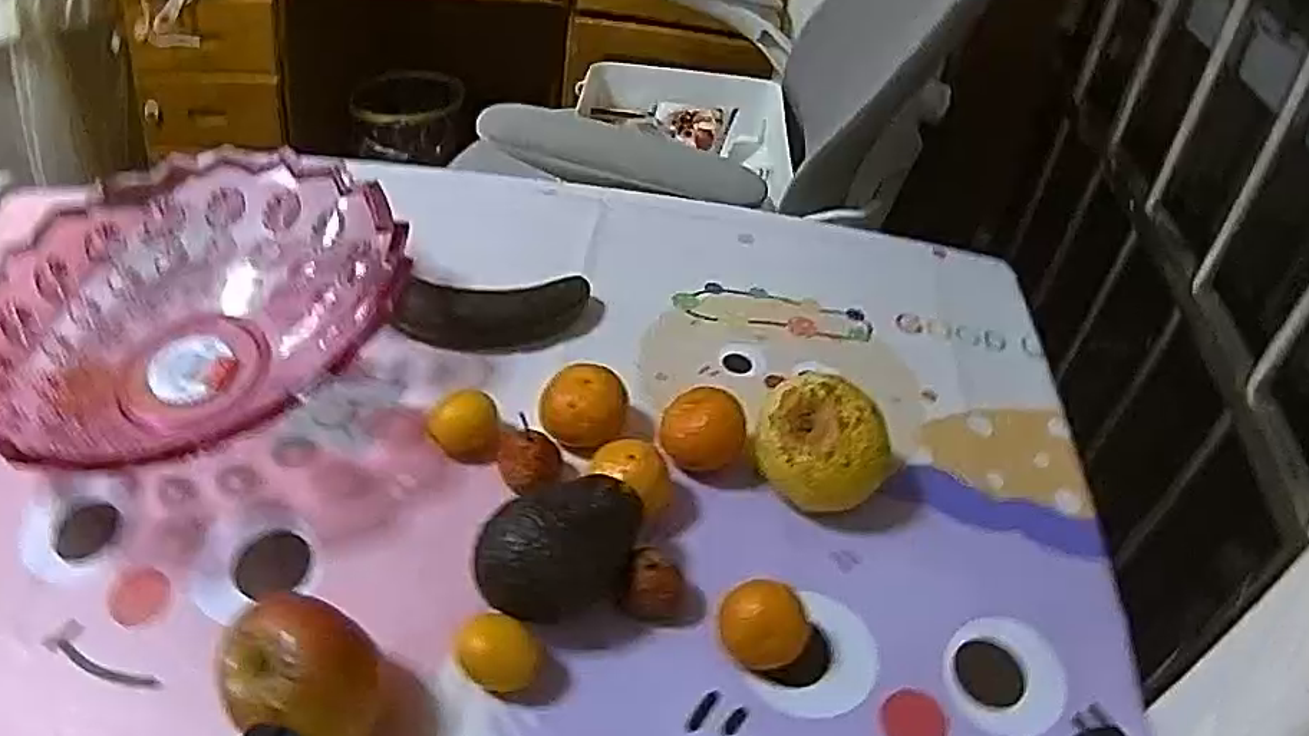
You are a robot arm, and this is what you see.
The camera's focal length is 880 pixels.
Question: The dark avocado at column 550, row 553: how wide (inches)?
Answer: 2.2 in, roughly.

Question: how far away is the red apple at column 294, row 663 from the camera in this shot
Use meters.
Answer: I'd estimate 0.300 m.

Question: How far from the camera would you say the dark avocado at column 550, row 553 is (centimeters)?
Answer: Maybe 35.8 cm.

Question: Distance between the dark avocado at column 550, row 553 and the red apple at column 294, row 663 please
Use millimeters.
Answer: Best guess: 114 mm.

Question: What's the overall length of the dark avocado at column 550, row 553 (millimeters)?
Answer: Approximately 78 mm.

